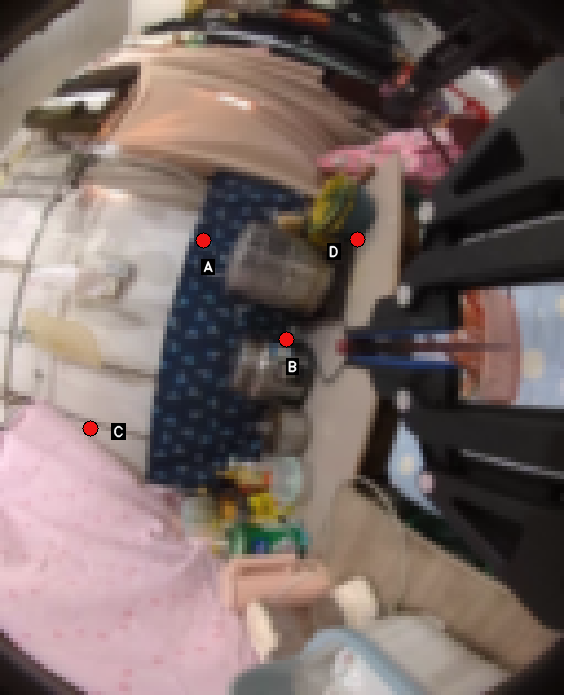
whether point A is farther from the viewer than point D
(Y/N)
Y

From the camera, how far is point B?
About 0.950 meters

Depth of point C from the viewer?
About 0.964 meters

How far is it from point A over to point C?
About 1.001 meters

